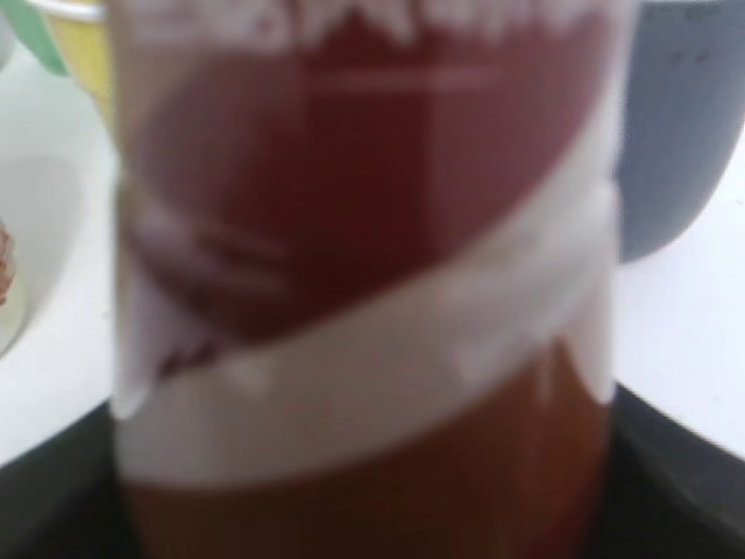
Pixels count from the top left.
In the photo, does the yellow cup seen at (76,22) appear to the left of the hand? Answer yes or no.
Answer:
yes
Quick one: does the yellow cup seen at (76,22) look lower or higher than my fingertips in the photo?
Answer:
higher
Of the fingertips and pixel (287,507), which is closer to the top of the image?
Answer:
the fingertips
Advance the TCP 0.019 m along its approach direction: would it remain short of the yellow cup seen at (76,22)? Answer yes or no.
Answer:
yes
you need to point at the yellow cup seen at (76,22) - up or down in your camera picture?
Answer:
up
